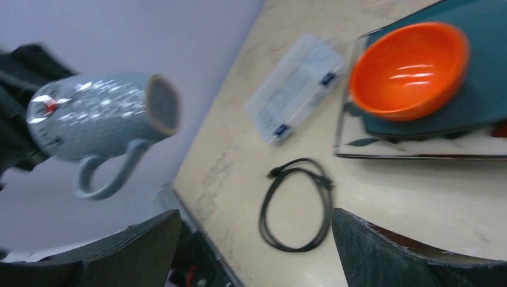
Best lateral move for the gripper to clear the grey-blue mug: right.
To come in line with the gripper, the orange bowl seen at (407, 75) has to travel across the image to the left.
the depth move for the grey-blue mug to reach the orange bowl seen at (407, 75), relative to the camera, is farther
